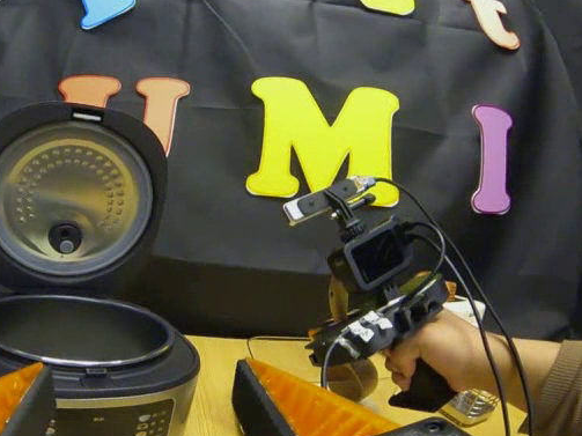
- Depth reading at pixel (122, 171)?
- 365mm.
- how far away is pixel (110, 94) from the camera in this shot
- 711mm.
- Hey, which is nearer the camera, pixel (125, 86) or pixel (80, 174)?
- Pixel (80, 174).
- What's the 3D distance pixel (208, 66) to pixel (110, 94)?
- 240mm.
